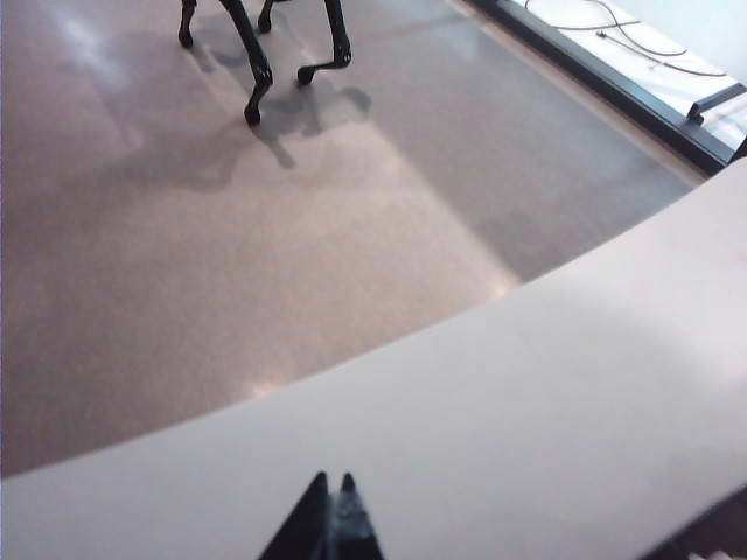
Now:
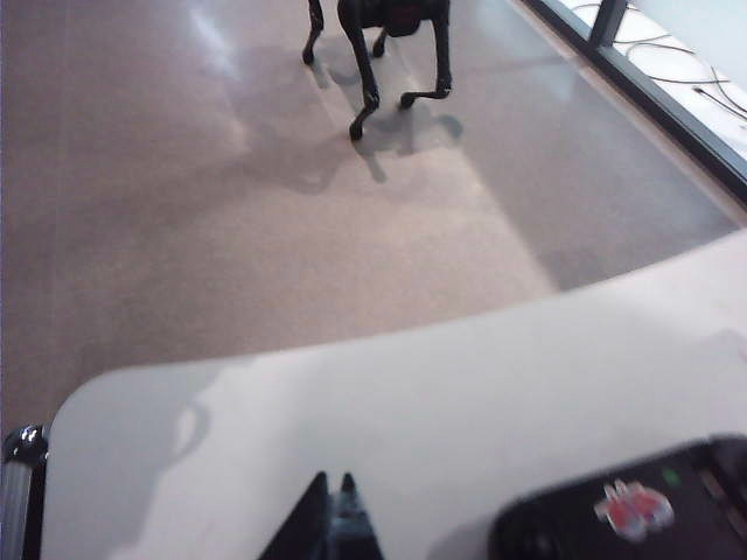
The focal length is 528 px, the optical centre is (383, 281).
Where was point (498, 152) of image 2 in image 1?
[413, 120]
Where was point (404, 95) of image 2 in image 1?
[301, 69]
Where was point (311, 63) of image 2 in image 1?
[190, 46]
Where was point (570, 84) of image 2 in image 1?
[474, 42]
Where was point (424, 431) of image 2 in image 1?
[392, 519]
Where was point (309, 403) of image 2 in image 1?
[202, 511]
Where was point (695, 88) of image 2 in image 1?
[598, 33]
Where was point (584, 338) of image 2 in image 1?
[588, 328]
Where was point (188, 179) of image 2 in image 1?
[59, 193]
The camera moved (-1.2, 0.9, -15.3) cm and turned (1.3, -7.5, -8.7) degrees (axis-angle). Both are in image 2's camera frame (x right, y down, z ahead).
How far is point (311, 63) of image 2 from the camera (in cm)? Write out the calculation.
Match in image 1: (190, 46)
Lens distortion: small
With the camera's turn undone = (190, 46) rotated by (-1.3, 7.5, 8.7) degrees = (301, 48)
Disparity in y = 48 - 63 = -15 px
Pixels from centre = 48 - 281 = -233 px
Depth = (focal length × move down - pixels from centre × move ahead) / disparity = (528 × 0.9 - (-233) × (-15.3)) / (-15) = (475.2 - 3564.9) / (-15) = -3089.7 / (-15) = 206.0 cm
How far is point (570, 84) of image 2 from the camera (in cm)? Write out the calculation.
Match in image 1: (474, 42)
Lens distortion: small
With the camera's turn undone = (474, 42) rotated by (-1.3, 7.5, 8.7) degrees = (581, 70)
Disparity in y = 70 - 84 = -14 px
Pixels from centre = 70 - 281 = -211 px
Depth = (focal length × move down - pixels from centre × move ahead) / disparity = (528 × 0.9 - (-211) × (-15.3)) / (-14) = (475.2 - 3228.3) / (-14) = -2753.1 / (-14) = 196.7 cm
